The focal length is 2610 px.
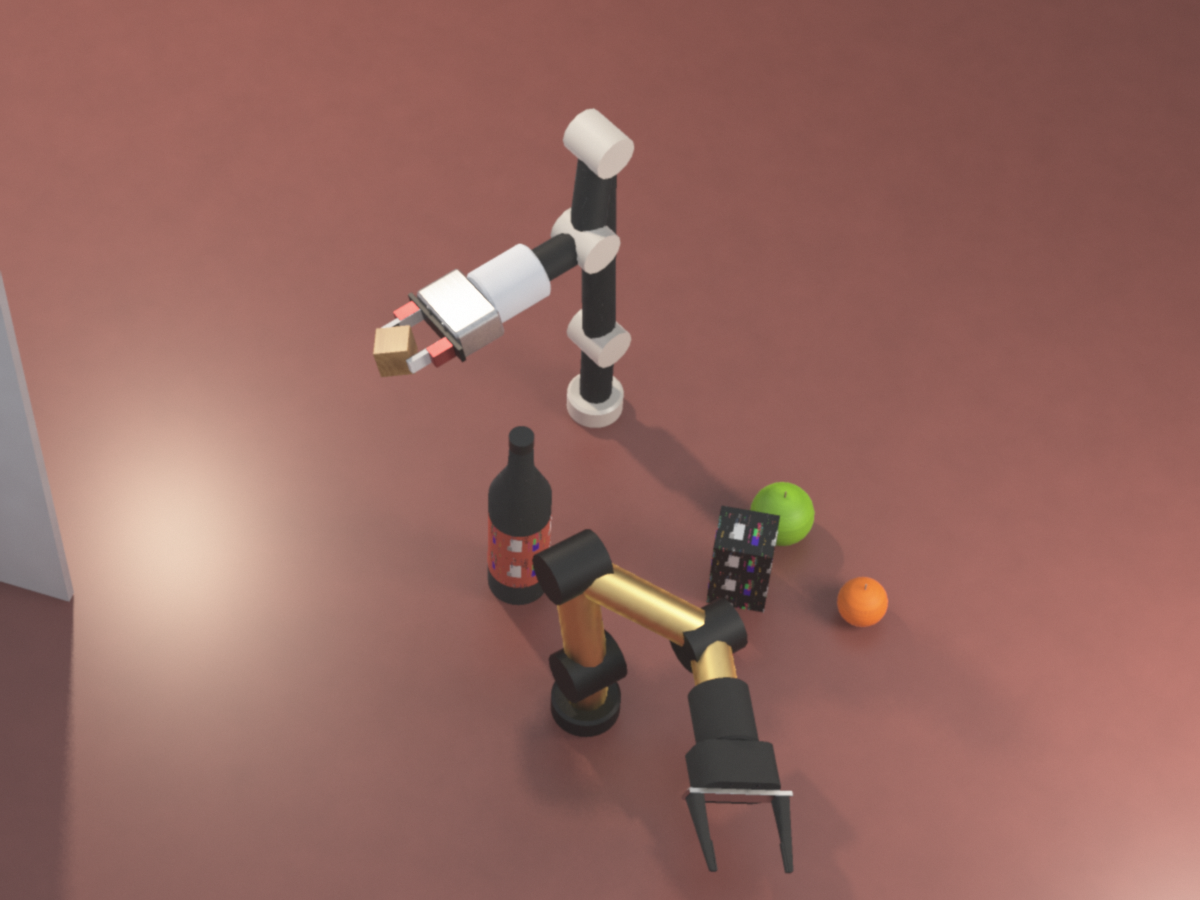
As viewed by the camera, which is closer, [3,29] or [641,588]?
[641,588]

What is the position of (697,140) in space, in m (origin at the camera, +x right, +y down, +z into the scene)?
(0.138, -0.439, 3.701)

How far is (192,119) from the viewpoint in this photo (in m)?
3.687

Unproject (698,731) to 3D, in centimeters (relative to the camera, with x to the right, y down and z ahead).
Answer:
(11.1, 31.8, 294.5)

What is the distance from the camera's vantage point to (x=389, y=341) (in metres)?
2.967

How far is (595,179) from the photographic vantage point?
2.988 metres

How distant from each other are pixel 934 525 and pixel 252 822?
3.087 feet

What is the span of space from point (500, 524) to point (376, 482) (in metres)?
0.288

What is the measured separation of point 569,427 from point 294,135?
2.085 feet

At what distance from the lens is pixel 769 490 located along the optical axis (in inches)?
128.41

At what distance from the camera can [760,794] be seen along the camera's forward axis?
2922 mm

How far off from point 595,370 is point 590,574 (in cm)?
45.1

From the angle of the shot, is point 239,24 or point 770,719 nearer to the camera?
point 770,719

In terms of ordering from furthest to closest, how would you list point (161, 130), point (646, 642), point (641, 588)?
point (161, 130), point (646, 642), point (641, 588)

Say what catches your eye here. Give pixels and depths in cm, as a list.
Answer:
- bottle [518,522]: 308.3 cm
- cube [394,350]: 295.6 cm

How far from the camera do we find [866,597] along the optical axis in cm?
318.9

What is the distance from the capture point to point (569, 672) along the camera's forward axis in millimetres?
3026

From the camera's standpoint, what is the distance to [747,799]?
115.31 inches
